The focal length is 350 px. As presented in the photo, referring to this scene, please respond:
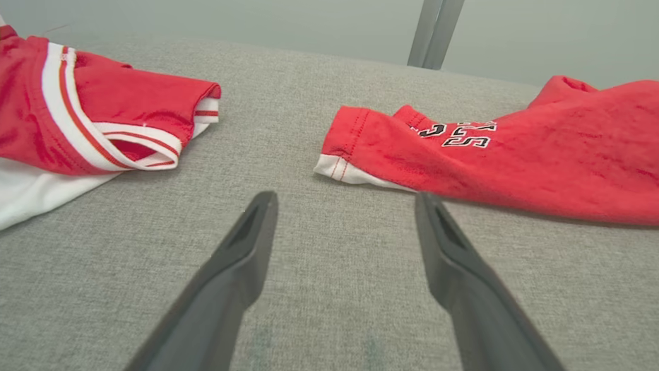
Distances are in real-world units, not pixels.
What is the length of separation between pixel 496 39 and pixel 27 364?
76.2 cm

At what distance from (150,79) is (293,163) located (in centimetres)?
10.9

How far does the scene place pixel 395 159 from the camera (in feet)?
0.682

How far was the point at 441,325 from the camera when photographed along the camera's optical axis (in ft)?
0.519

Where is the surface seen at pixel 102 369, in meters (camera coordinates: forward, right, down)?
(0.133, -0.089, 0.072)

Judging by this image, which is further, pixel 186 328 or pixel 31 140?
pixel 31 140

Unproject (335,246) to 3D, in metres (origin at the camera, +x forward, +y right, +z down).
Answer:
(0.182, 0.004, 0.032)

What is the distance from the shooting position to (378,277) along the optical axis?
0.563 ft

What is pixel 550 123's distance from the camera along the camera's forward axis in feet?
0.689

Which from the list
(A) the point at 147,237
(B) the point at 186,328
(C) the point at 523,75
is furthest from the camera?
(C) the point at 523,75

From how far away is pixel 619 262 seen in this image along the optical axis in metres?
0.193

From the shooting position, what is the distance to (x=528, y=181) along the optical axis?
0.205m

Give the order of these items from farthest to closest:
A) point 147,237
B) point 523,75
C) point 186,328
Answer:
point 523,75 > point 147,237 > point 186,328

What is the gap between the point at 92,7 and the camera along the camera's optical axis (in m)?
0.618

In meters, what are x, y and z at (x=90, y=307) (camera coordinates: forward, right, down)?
(0.148, -0.103, 0.053)

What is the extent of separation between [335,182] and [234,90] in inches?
5.21

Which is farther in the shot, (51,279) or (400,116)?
(400,116)

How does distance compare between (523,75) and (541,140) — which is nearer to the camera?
(541,140)

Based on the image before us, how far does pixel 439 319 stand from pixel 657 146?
0.195 m

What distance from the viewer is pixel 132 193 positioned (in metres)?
0.193

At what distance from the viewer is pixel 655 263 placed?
0.196 meters

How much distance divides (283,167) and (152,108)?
0.089 m

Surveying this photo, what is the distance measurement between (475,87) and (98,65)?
33.0cm
